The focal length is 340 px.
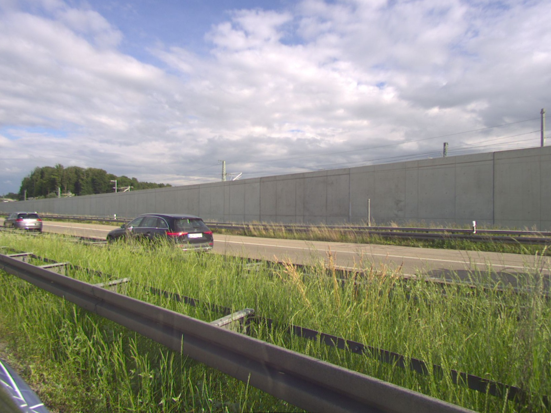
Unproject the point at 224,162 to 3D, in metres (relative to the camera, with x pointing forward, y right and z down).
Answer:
(70.25, -10.47, -8.79)

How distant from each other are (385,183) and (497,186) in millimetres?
7103

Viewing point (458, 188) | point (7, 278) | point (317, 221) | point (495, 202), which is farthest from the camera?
point (317, 221)

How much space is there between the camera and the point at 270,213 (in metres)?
33.0

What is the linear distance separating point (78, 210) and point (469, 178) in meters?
63.0

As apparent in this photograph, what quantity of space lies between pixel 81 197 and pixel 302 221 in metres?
48.8

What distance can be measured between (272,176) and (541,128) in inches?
1137

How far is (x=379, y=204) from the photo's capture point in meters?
25.6

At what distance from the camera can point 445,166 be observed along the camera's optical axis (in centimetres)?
2254

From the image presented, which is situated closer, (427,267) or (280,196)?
(427,267)

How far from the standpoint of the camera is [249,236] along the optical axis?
8.73m

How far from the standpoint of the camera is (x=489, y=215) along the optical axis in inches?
821

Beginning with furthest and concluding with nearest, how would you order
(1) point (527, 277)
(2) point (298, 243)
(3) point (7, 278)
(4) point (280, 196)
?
(4) point (280, 196), (2) point (298, 243), (1) point (527, 277), (3) point (7, 278)

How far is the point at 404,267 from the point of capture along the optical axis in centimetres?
986

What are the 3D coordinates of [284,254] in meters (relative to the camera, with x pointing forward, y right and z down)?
(12.90, 0.36, 1.77)

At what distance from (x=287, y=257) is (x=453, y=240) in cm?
947

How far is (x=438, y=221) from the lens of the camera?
22.8 metres

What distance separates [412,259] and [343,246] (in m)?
5.43

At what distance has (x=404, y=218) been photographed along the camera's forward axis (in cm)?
2435

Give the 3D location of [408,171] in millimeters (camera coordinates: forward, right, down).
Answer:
(24232, 9472, -2415)

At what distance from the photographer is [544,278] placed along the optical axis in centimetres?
824

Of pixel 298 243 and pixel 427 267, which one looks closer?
pixel 427 267

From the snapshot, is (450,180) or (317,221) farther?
(317,221)
